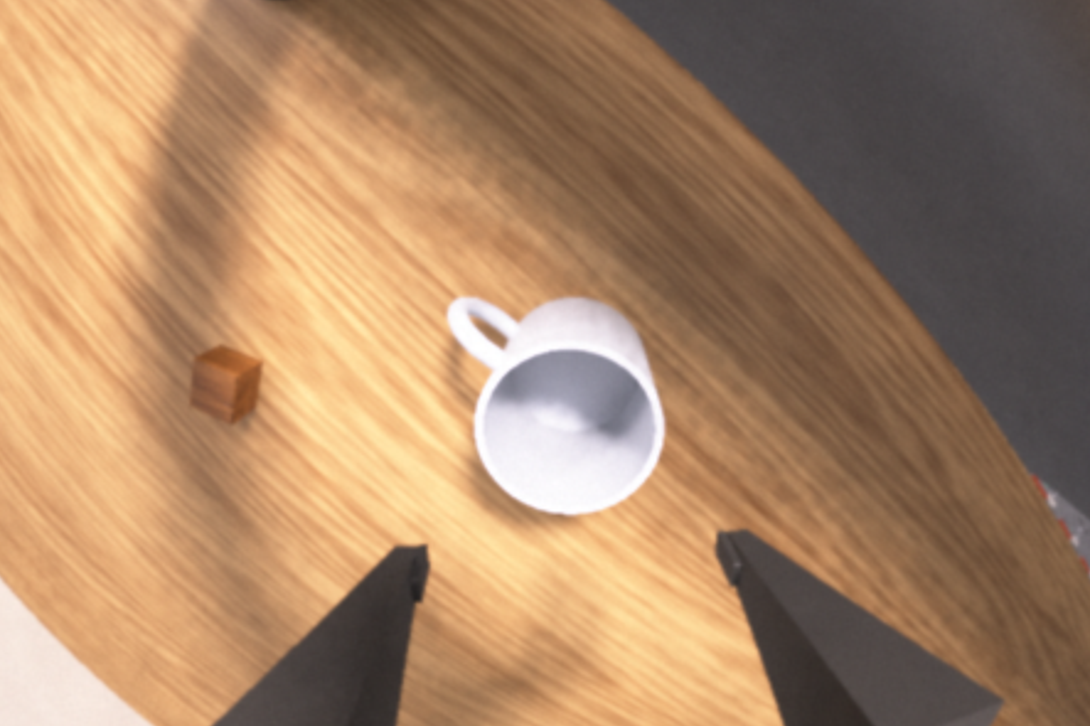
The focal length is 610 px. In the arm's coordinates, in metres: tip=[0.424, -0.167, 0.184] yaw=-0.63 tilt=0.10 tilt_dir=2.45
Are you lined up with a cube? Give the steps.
Cube: at (225, 385)
Going straight down, the gripper lands at: (584, 346)
Offset right in the image ≈ -0.229 m
Offset up in the image ≈ -0.019 m
Image right, in the arm's axes = (cos(yaw), sin(yaw)) = (cos(-0.63), sin(-0.63)) = (0.808, -0.589)
Image up, in the arm's axes = (-sin(yaw), cos(yaw)) = (0.589, 0.808)
Move = offset right × image right + offset up × image up = -0.229 × (0.808, -0.589) + (-0.019) × (0.589, 0.808) = (-0.196, 0.120) m
New position = tip + move = (0.424, -0.167) + (-0.196, 0.120) = (0.228, -0.047) m
Distance to move = √((-0.196)² + 0.120²) = 0.230 m
Lined up (within 0.02 m)? 0.230 ≥ 0.02, so no
